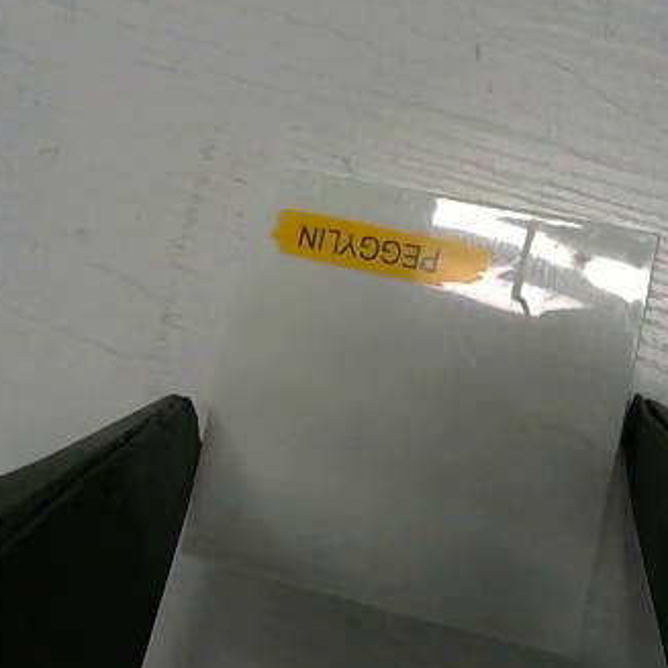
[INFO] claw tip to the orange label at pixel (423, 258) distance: 1.2in
